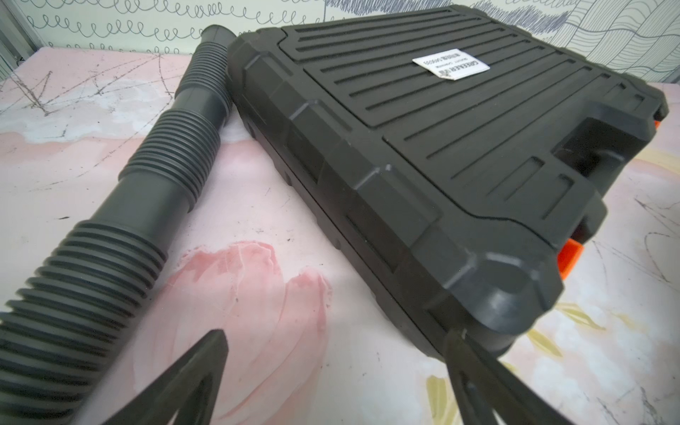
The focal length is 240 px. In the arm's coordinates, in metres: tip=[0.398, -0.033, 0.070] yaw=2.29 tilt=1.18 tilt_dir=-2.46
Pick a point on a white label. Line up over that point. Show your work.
White label: pixel (452, 64)
Where the gripper would land: (327, 366)
Offset right in the picture ~ 0.105 m
Offset up in the picture ~ 0.210 m
Picture right, in the arm's axes = (cos(yaw), sin(yaw)) = (cos(2.29), sin(2.29)) = (-0.659, 0.752)
Picture up, in the arm's axes = (-sin(yaw), cos(yaw)) = (-0.752, -0.659)
Move = offset right * picture right + offset up * picture up = 0.105 * (-0.659, 0.752) + 0.210 * (-0.752, -0.659) = (-0.227, -0.059) m
Target = tip + move = (0.398, -0.033) + (-0.227, -0.059) = (0.171, -0.092) m
Length of the move = sqrt((-0.227)**2 + (-0.059)**2) = 0.235 m
Already lined up (within 0.02 m)? 0.235 >= 0.02, so no
